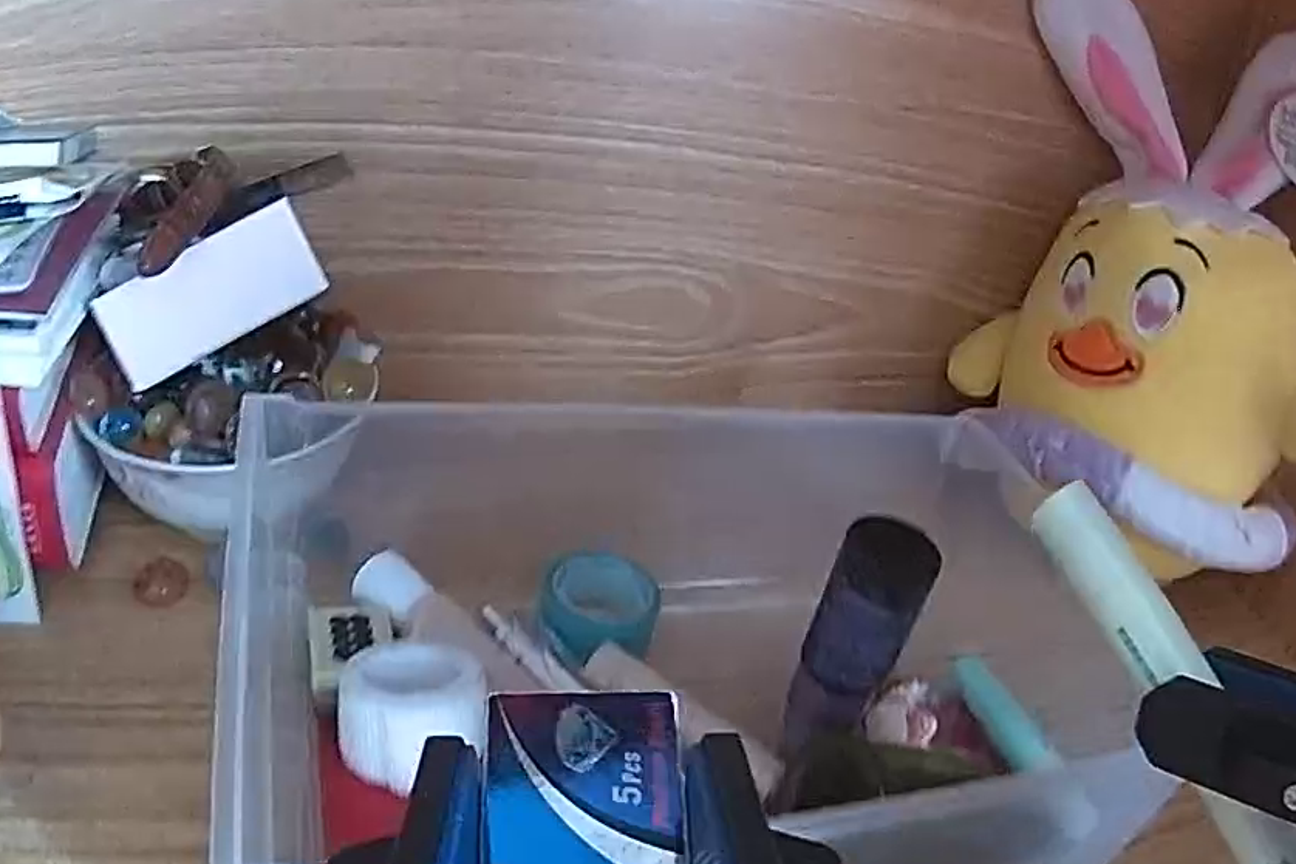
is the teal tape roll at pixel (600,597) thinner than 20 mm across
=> no
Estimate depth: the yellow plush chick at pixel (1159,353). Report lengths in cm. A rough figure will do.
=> Around 32 cm.
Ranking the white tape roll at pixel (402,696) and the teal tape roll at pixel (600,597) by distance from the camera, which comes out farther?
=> I think the teal tape roll.
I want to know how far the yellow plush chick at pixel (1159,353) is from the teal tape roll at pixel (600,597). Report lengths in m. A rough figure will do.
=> Estimated: 0.24 m.
